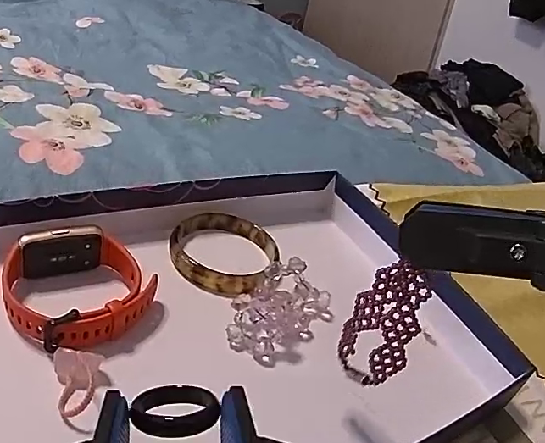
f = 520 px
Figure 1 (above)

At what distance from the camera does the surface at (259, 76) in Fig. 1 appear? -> That's 0.936m.
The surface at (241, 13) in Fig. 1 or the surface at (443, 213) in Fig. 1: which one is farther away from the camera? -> The surface at (241, 13) in Fig. 1, it's more distant.
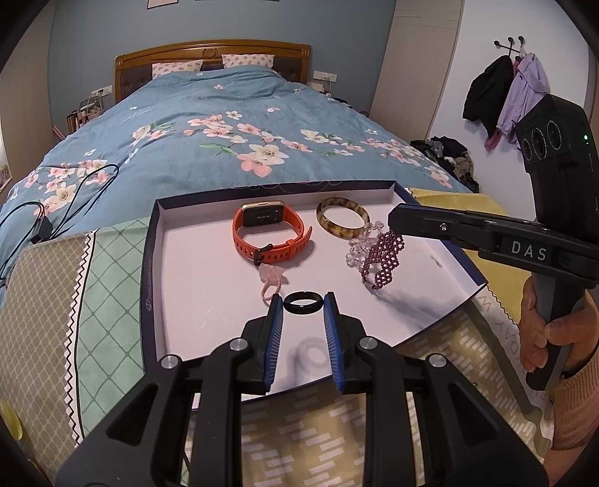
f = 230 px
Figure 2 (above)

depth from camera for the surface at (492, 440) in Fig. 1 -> About 0.234m.
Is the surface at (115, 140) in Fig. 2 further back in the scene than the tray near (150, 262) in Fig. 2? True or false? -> true
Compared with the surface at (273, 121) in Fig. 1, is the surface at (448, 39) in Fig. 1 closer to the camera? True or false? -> false
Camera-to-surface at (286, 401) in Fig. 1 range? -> That's 0.222m.
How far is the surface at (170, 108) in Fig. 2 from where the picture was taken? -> It's roughly 0.655m from the lens.
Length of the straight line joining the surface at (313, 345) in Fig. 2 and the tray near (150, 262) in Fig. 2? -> Approximately 0.139m.
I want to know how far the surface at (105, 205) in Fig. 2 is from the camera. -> Approximately 0.299m.
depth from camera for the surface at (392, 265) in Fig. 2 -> 0.172m, roughly.
